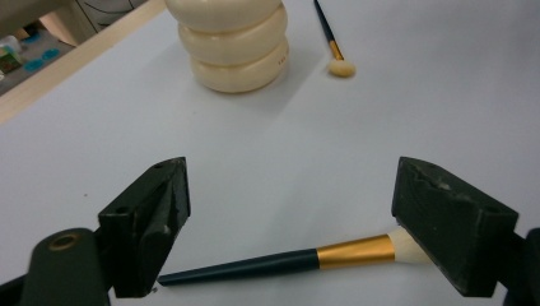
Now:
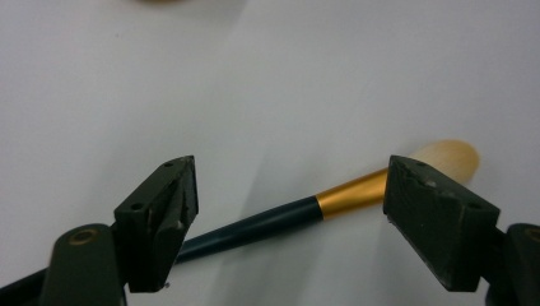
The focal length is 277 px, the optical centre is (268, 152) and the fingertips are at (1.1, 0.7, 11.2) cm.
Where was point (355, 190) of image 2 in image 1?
[347, 250]
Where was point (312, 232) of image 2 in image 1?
[308, 278]
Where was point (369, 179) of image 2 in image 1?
[360, 242]
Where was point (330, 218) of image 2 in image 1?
[325, 269]
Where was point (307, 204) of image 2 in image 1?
[307, 254]
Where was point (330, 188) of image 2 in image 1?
[329, 245]
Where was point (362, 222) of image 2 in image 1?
[351, 278]
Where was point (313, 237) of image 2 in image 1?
[309, 283]
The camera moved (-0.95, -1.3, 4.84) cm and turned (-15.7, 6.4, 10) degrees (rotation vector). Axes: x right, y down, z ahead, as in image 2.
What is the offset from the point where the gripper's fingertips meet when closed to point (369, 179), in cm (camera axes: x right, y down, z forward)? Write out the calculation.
Match in image 1: (360, 242)
Lens distortion: small
Without the rotation = (360, 242) rotated by (15.7, -6.4, -10) degrees = (330, 149)
Shift in x = 330 - 369 = -39 px
Pixels from centre = 330 - 268 = 62 px
Depth = (focal length * move right - pixels from centre * move ahead) / shift = (277 * (-0.95) - 62 * 4.84) / (-39) = (-263.15 - 300.08) / (-39) = -563.23 / (-39) = 14.4 cm
Right of the camera = (x - centre x) * depth / focal length = (369 - 268) * 14.4 / 277 = 5.3 cm
Down from the camera = (y - centre y) * depth / focal length = (179 - 152) * 14.4 / 277 = 1.4 cm
Offset = (right, down, depth) - fingertips = (5.3, 1.4, 14.4) - (1.1, 0.7, 11.2) = (4.2, 0.7, 3.2) cm
Between the fingers? no
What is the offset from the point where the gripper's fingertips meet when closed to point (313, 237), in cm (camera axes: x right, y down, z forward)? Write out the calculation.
Match in image 1: (309, 283)
Lens distortion: small
Without the rotation = (309, 283) rotated by (15.7, -6.4, -10) degrees = (289, 193)
Shift in y = 193 - 237 = -44 px
Pixels from centre = 193 - 152 = 41 px
Depth = (focal length * move down - pixels from centre * move ahead) / shift = (277 * (-1.3) - 41 * 4.84) / (-44) = (-360.1 - 198.44) / (-44) = -558.54 / (-44) = 12.7 cm
Right of the camera = (x - centre x) * depth / focal length = (313 - 268) * 12.7 / 277 = 2.1 cm
Down from the camera = (y - centre y) * depth / focal length = (237 - 152) * 12.7 / 277 = 3.9 cm
Offset = (right, down, depth) - fingertips = (2.1, 3.9, 12.7) - (1.1, 0.7, 11.2) = (1.0, 3.2, 1.5) cm
Between the fingers? no
